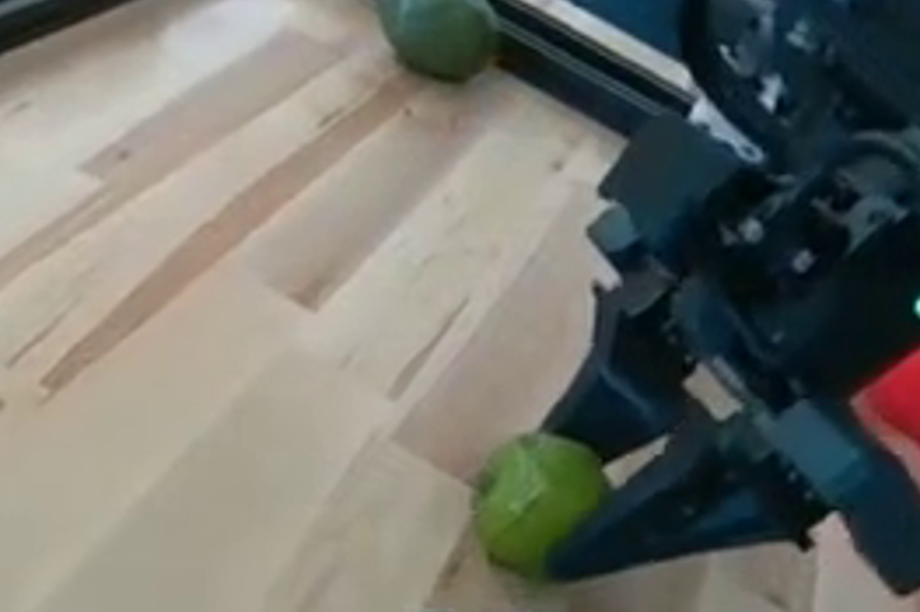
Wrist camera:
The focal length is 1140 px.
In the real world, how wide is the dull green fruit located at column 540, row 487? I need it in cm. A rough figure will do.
5 centimeters.
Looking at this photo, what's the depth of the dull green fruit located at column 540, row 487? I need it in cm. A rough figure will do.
38 centimeters.
